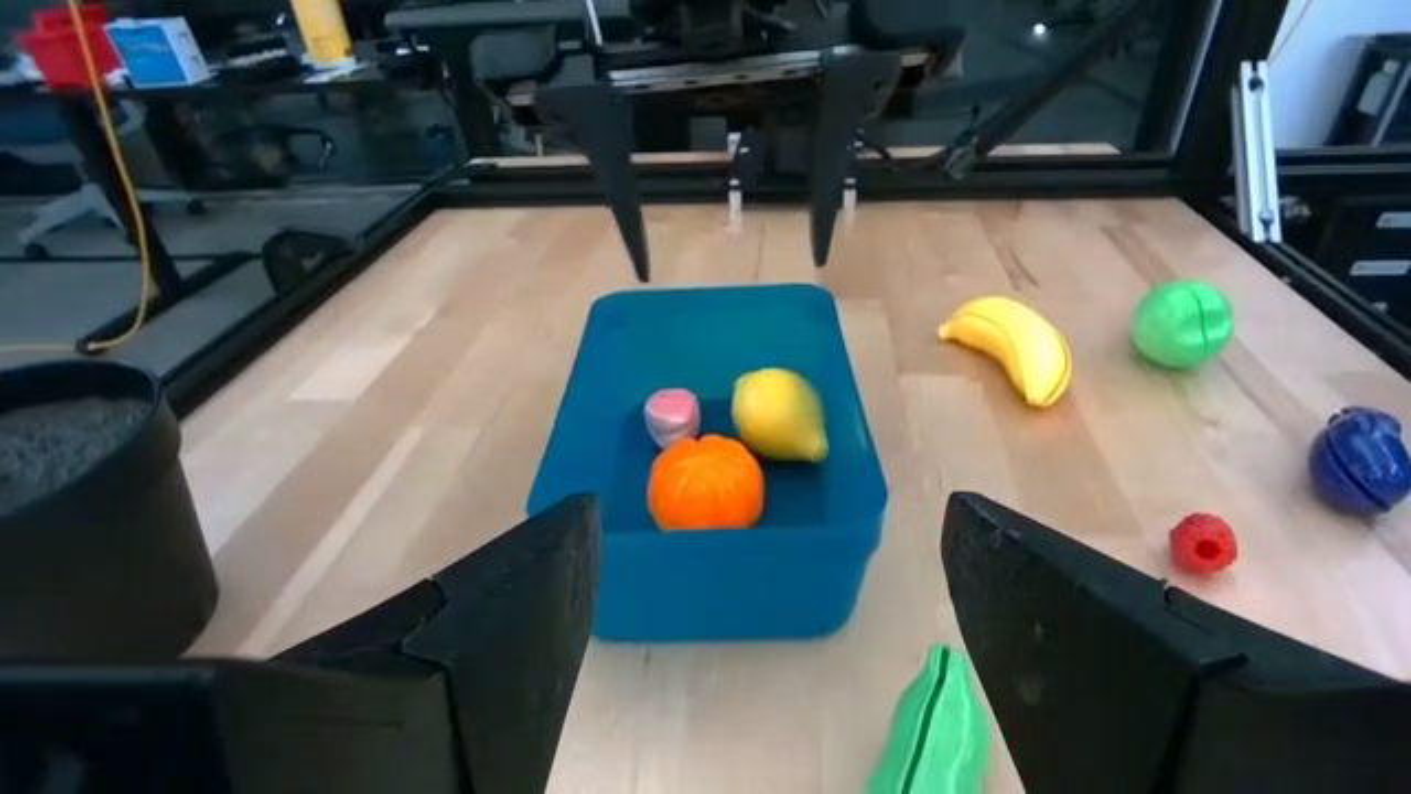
The span of the yellow fruit at (777, 409) from edge to edge is 44mm.
The red cherry at (1202, 537) lies at a distance from the orange pumpkin at (708, 475) of about 200mm.
The orange pumpkin at (708, 475) appears at a camera distance of 300mm.
